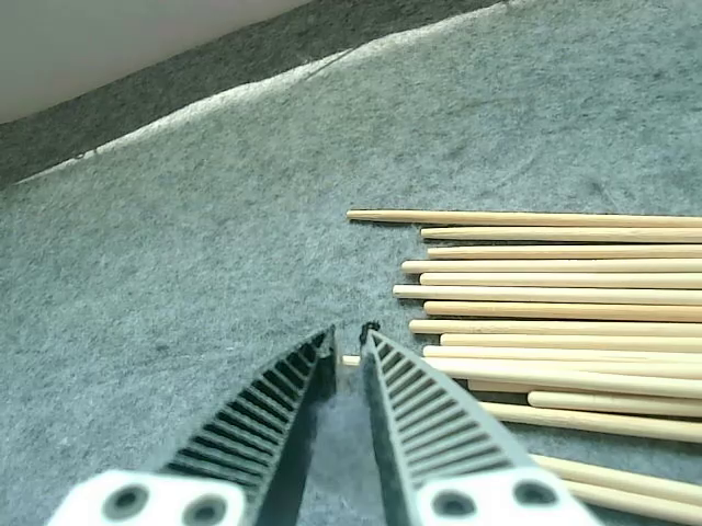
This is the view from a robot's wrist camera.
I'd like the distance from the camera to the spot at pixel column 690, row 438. The distance between the lens and the spot at pixel column 690, row 438 is 14.8 centimetres.
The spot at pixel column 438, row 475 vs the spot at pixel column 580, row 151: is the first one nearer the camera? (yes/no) yes
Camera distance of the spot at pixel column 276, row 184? The estimated depth of the spot at pixel column 276, row 184 from the camera is 28.4 centimetres.
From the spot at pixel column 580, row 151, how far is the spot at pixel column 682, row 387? The segment joining the spot at pixel column 580, row 151 and the spot at pixel column 682, row 387 has a length of 11.4 centimetres.
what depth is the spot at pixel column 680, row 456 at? The camera depth at the spot at pixel column 680, row 456 is 15.0 centimetres.
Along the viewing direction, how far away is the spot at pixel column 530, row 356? The camera sees the spot at pixel column 530, row 356 at a depth of 17.7 centimetres.
